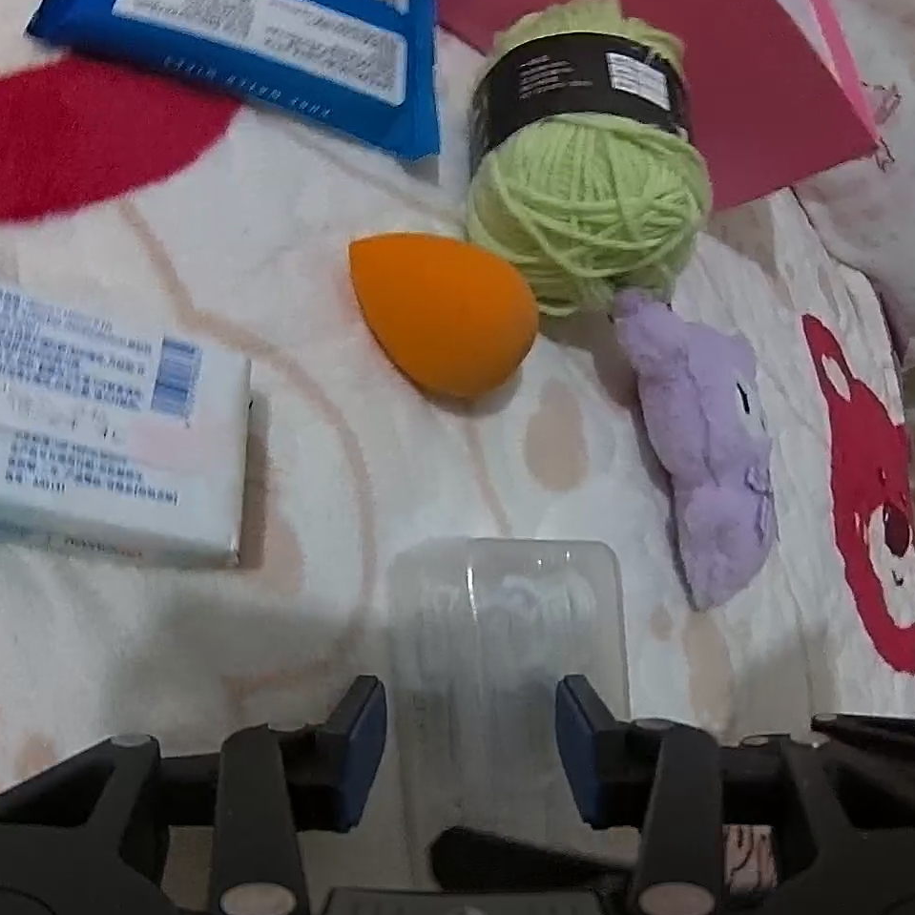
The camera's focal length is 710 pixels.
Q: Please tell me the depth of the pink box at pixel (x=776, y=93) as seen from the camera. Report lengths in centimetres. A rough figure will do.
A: 23
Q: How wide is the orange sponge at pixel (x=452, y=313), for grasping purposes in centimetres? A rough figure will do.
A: 4
